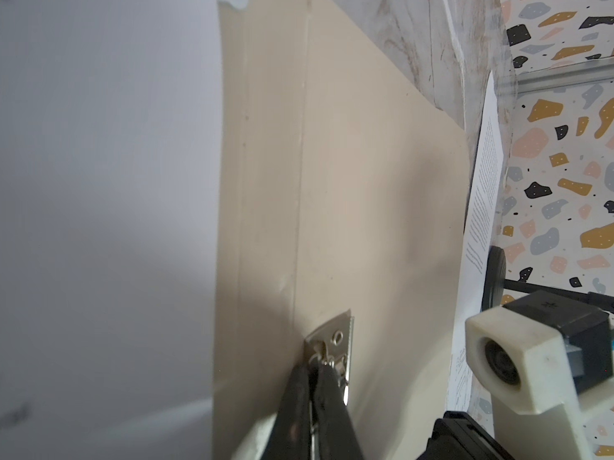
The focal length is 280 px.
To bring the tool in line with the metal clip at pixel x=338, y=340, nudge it right.
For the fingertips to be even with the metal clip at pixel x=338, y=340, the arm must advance 1.9 centimeters.
